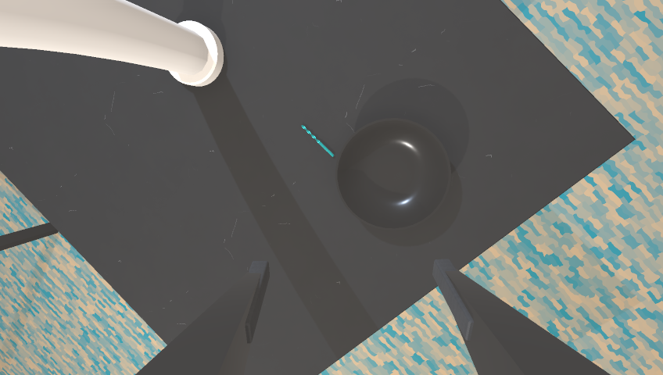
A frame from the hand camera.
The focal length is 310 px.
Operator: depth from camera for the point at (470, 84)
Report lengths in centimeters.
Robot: 41.3 centimeters
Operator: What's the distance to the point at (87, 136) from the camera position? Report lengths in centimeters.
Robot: 54.7 centimeters
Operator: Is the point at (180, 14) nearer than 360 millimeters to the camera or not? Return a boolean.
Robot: False
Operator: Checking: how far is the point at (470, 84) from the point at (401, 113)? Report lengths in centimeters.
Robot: 9.5 centimeters
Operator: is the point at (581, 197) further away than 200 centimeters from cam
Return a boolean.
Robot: False
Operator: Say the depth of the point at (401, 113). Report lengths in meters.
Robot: 0.437 meters
